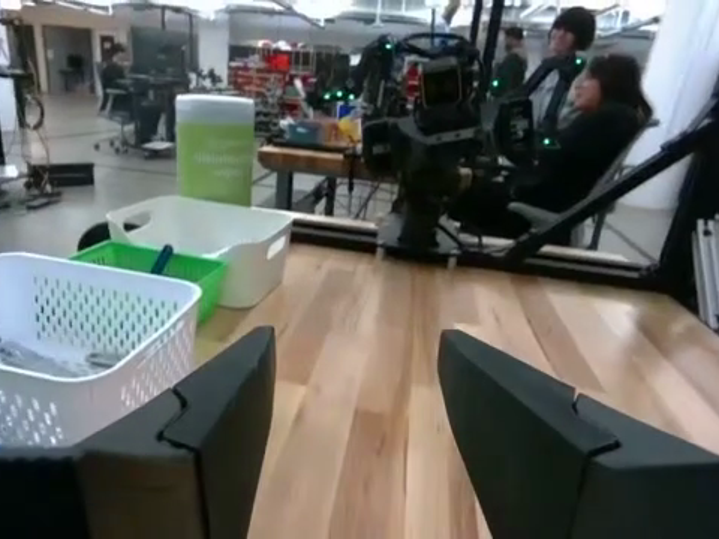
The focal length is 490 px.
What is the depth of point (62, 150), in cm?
381.3
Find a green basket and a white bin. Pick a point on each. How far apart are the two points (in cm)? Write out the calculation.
Green basket: at (181, 262), depth ≈ 49.1 cm
White bin: at (181, 229), depth ≈ 60.9 cm
Offset across the image ≈ 5.5 cm
Depth offset = 60.9 − 49.1 = 11.8 cm
Total distance = √(offset across the image² + depth offset²) = √(5.5² + 11.8²) = 13.0 cm
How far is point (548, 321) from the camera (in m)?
0.485
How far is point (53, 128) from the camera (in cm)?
391.3
